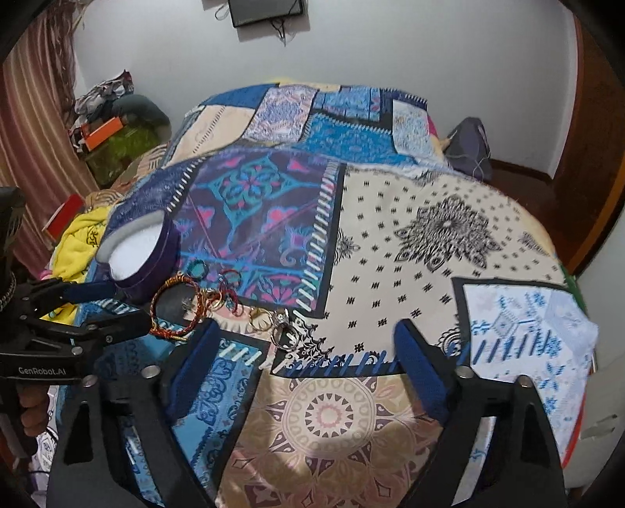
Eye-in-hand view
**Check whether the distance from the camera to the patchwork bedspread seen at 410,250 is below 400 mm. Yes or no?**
yes

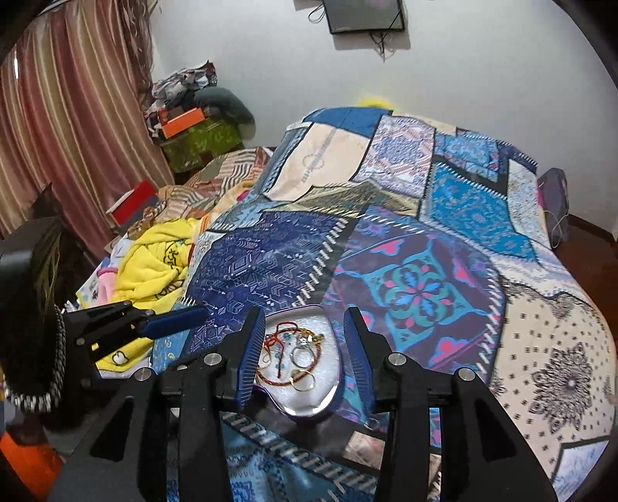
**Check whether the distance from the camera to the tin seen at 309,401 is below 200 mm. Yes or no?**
yes

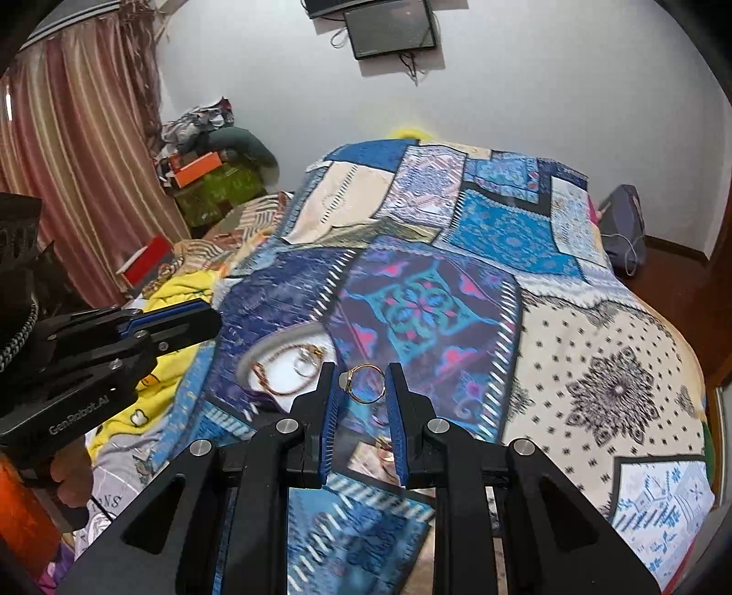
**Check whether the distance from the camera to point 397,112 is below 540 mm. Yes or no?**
no

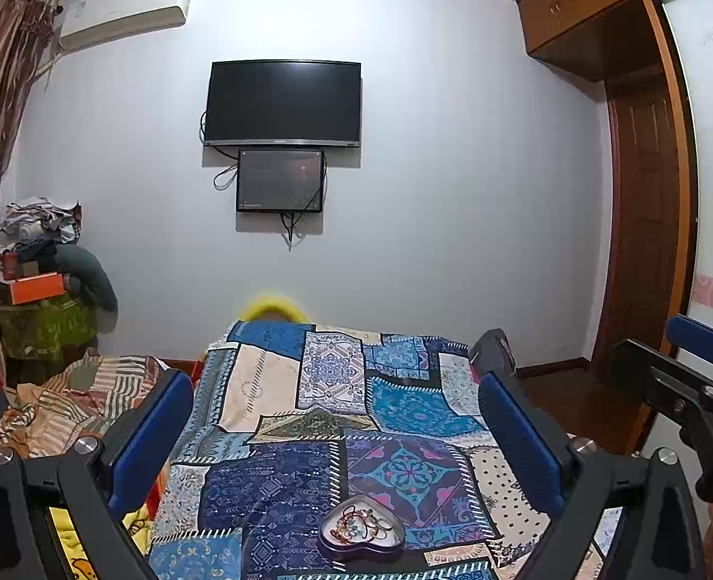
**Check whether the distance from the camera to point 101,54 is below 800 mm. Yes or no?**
no

